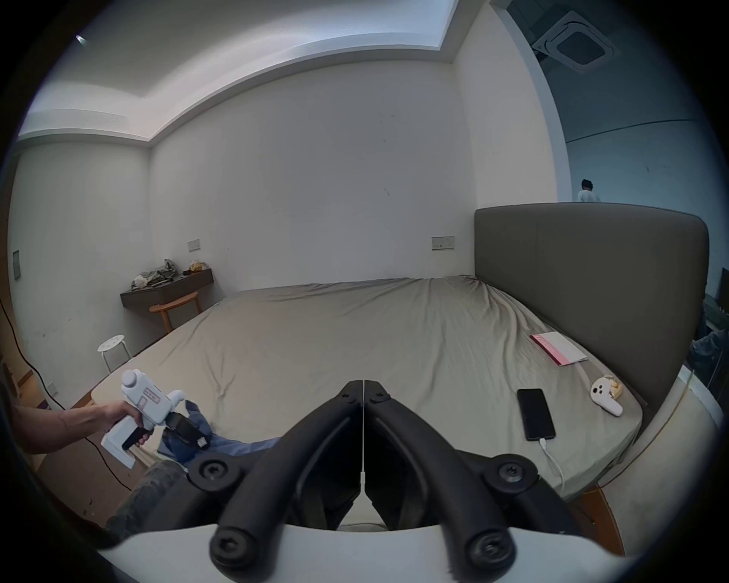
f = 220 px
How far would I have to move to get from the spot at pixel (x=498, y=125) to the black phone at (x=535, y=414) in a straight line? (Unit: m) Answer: My estimate is 1.417 meters.
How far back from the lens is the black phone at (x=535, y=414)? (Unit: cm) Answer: Roughly 34.6 centimeters from the viewpoint.
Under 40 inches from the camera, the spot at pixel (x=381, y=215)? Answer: no
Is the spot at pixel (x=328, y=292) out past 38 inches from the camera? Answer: yes
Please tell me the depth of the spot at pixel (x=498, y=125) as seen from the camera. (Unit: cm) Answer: About 85.3 centimeters from the camera.
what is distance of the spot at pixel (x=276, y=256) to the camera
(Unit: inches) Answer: It's roughly 63.2 inches from the lens.
